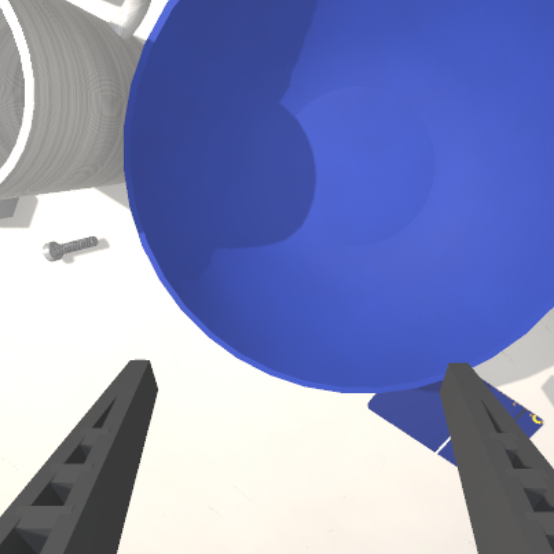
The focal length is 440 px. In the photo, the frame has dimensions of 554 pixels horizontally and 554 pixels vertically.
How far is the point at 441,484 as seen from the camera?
269 mm

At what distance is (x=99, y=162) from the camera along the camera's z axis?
0.628 ft

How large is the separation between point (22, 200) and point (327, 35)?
19.6cm

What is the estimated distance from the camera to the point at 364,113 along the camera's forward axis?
0.216 metres

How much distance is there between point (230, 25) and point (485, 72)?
112 mm

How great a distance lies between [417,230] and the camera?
0.740 feet

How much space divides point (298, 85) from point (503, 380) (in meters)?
0.194

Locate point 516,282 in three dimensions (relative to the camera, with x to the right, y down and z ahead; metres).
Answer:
(0.104, 0.002, 0.188)

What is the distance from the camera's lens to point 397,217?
0.744 ft

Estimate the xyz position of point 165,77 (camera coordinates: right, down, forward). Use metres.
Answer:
(-0.046, -0.083, 0.185)

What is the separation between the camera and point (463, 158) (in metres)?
0.210

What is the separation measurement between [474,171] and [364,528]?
231 millimetres

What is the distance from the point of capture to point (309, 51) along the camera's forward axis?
20.6 centimetres

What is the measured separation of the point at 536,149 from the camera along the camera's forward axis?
0.183 meters
